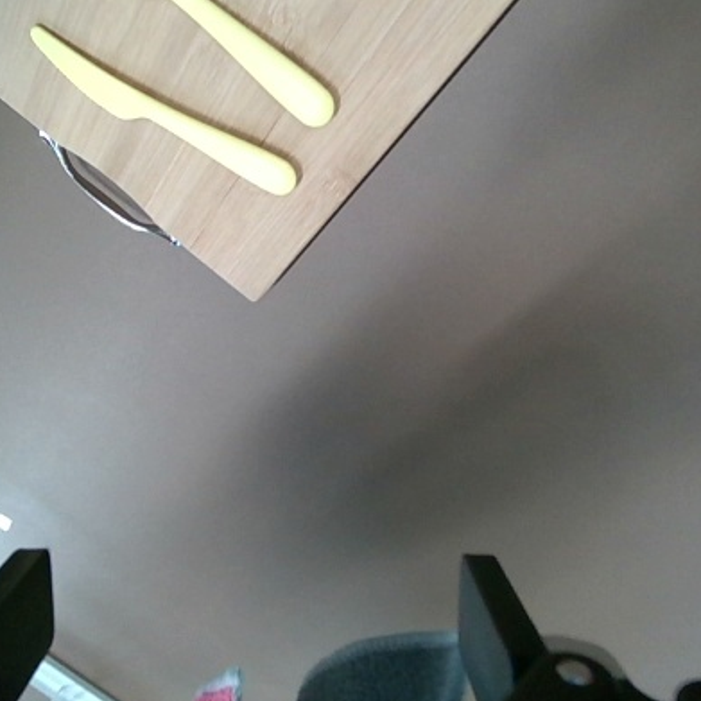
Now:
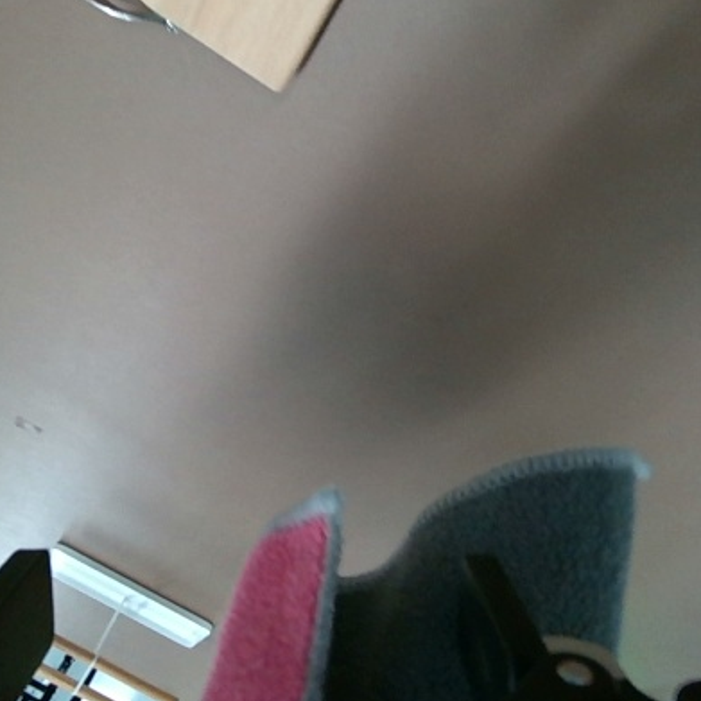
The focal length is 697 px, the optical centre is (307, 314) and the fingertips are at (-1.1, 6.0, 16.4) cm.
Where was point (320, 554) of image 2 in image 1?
out of view
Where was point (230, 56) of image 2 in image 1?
[219, 271]
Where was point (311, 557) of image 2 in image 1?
out of view
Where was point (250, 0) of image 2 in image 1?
[238, 238]
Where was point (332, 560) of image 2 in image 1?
out of view
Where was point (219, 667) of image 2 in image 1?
out of view
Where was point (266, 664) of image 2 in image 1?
out of view
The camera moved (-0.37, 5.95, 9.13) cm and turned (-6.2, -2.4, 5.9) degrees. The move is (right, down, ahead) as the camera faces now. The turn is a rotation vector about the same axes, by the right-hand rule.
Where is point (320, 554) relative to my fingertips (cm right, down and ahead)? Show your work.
Match in image 1: out of view, so can't triangulate
Depth ≈ 16.6 cm
Right of the camera = (x - centre x) × depth / focal length = (320 - 307) × 16.6 / 697 = 0.3 cm
Down from the camera = (y - centre y) × depth / focal length = (554 - 314) × 16.6 / 697 = 5.7 cm
Offset = (right, down, depth) - fingertips = (0.3, 5.7, 16.6) - (-1.1, 6.0, 16.4) = (1.4, -0.3, 0.2) cm
Would the fingertips close on that exact spot? yes
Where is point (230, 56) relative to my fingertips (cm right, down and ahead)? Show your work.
Match in image 1: (219, 271)
Lens distortion: small
With the camera's turn undone = (219, 271) rotated by (6.2, 2.4, -5.9) degrees = (240, 203)
Disparity in y = 203 - 56 = 147 px
Pixels from centre = 203 - 314 = -111 px
Depth = (focal length × move down - pixels from centre × move ahead) / disparity = (697 × 5.95 - (-111) × 9.13) / 147 = (4147.15 - (-1013.43)) / 147 = 5160.58 / 147 = 35.1 cm
Right of the camera = (x - centre x) × depth / focal length = (230 - 307) × 35.1 / 697 = -3.9 cm
Down from the camera = (y - centre y) × depth / focal length = (56 - 314) × 35.1 / 697 = -13.0 cm
Offset = (right, down, depth) - fingertips = (-3.9, -13.0, 35.1) - (-1.1, 6.0, 16.4) = (-2.8, -19.0, 18.7) cm
Would the fingertips close on that exact spot? no
